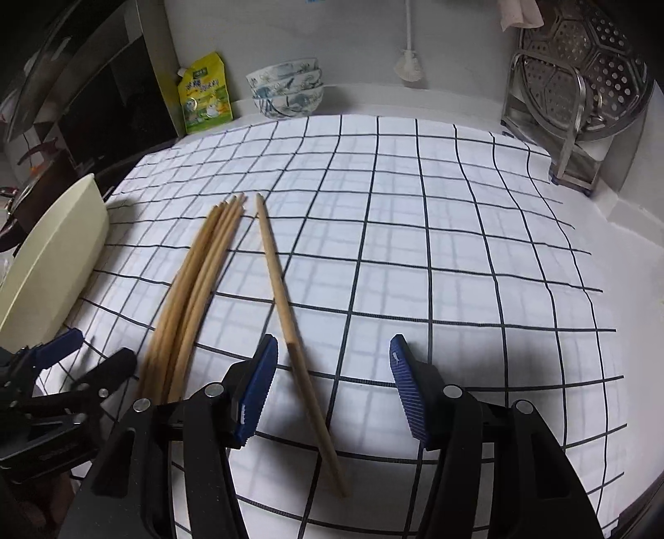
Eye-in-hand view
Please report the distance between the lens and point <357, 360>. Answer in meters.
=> From where the picture was taken, point <357, 360> is about 0.128 meters away.
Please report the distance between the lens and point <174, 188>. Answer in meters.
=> From where the picture was taken, point <174, 188> is about 0.268 meters away.
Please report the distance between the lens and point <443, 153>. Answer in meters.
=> From where the picture was taken, point <443, 153> is about 0.242 meters away.
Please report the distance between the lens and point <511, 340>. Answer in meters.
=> From where the picture was taken, point <511, 340> is about 0.120 meters away.
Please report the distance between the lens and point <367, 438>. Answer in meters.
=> From where the picture was taken, point <367, 438> is about 0.103 meters away.
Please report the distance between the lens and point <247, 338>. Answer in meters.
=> From where the picture was taken, point <247, 338> is about 0.141 meters away.
